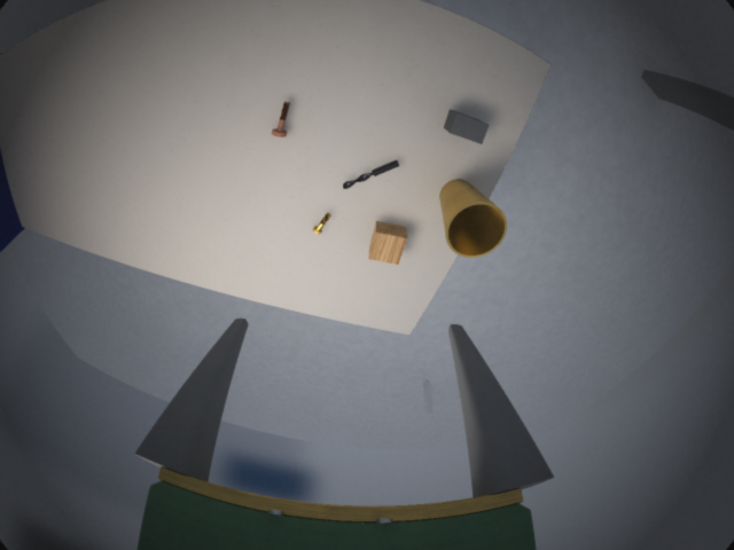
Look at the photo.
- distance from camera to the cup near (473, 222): 13.7 inches.
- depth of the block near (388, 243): 15.0 inches.
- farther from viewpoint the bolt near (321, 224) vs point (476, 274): Point (476, 274).
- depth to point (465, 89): 10.6 inches.
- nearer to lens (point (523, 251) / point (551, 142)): Point (551, 142).
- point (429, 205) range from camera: 14.7 inches.
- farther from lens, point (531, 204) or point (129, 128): Point (531, 204).
